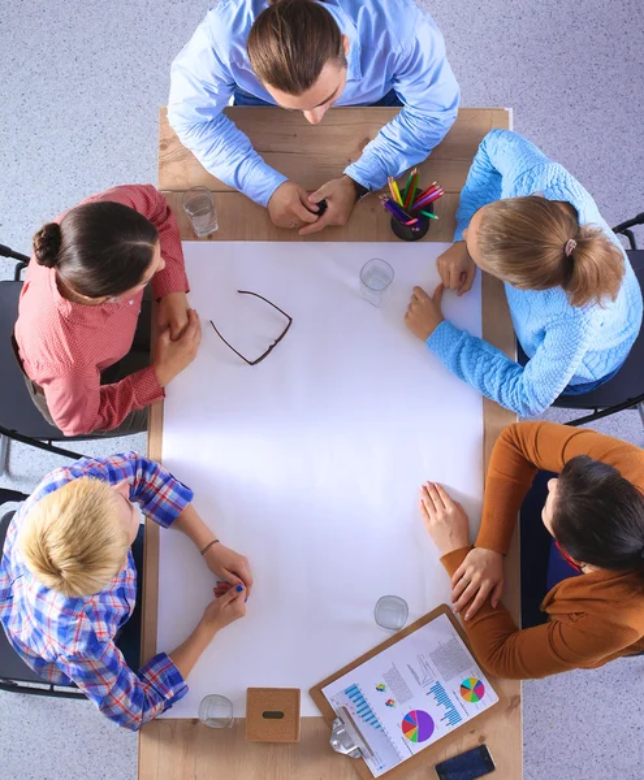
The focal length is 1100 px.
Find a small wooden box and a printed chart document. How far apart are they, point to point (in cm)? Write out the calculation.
Small wooden box: pixel (272, 715), depth ≈ 216.9 cm
Printed chart document: pixel (411, 694), depth ≈ 217.6 cm
Gap across the image ≈ 27.8 cm
Depth gap = 217.6 - 216.9 = 0.7 cm
Distance = √(gap across the image² + depth gap²) = √(27.8² + 0.7²) = 27.8 cm
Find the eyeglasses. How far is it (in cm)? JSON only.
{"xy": [272, 345], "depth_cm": 231.0}
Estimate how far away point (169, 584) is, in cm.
223.3
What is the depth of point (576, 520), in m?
2.080
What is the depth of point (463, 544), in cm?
221.4
